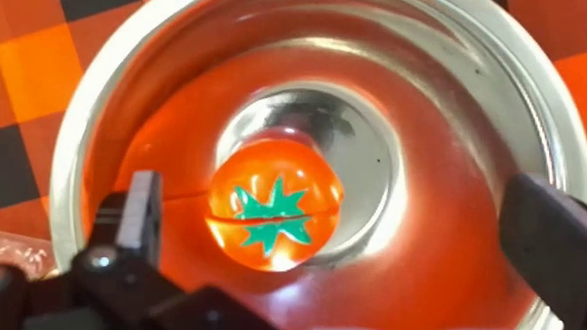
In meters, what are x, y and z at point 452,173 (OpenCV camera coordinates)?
(0.068, 0.003, 0.284)

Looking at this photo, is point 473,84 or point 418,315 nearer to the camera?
point 473,84

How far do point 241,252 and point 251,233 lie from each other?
0.010 m

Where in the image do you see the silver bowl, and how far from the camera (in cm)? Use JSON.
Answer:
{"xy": [456, 56], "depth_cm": 24.4}

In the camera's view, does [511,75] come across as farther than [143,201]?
Yes

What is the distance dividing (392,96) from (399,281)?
8.4 centimetres

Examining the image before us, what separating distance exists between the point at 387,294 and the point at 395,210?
3.9cm

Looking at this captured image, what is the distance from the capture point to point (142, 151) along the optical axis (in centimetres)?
26.8

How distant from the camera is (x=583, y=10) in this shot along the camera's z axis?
11.74 inches

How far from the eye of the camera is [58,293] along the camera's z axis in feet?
0.362

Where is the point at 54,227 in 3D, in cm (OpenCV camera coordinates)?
(-9.4, 2.5, 23.6)

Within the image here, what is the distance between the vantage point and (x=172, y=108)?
0.883 feet

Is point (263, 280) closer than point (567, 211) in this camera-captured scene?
No

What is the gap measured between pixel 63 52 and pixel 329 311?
0.589ft

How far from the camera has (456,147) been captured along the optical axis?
278 millimetres

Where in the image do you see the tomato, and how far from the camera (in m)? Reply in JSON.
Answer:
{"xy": [274, 200], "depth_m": 0.272}

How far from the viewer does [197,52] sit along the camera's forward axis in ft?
0.820

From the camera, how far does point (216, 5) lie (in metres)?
0.226

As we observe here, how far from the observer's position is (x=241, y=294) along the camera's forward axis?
0.301 m
